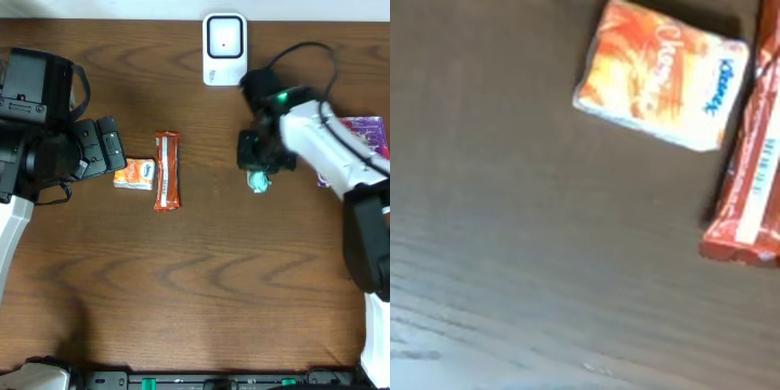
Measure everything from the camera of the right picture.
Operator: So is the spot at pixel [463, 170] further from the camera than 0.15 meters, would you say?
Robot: yes
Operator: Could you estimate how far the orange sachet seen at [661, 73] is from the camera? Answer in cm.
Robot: 33.1
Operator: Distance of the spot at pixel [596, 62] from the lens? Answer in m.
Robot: 0.327
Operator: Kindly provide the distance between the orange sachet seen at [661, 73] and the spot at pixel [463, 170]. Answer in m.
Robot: 0.110
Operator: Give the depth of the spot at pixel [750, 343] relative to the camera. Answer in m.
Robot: 0.376
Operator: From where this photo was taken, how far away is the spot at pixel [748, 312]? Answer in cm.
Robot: 37.5
